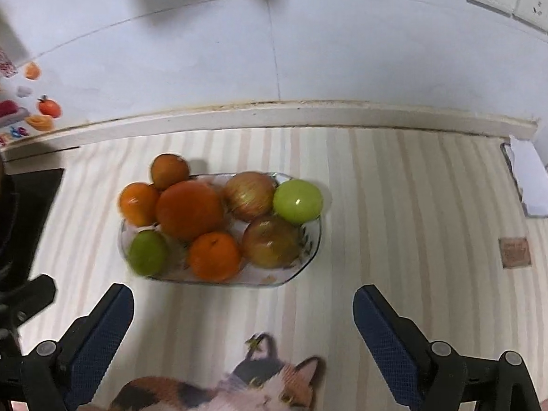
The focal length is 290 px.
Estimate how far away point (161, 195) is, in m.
0.360
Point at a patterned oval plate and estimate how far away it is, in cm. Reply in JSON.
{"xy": [177, 272], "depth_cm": 36.5}
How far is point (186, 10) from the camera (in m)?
0.306
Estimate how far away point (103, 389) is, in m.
0.313
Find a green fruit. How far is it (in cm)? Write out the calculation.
Pixel: (297, 200)
Endpoints: (275, 192), (320, 211)
Size in pixels = √((320 − 275)² + (211 − 192)²) = 49 px
True size ≈ 5.9 cm
Distance from the camera = focal length × true size / size in pixels = 290 × 5.9 / 49 = 34.9 cm
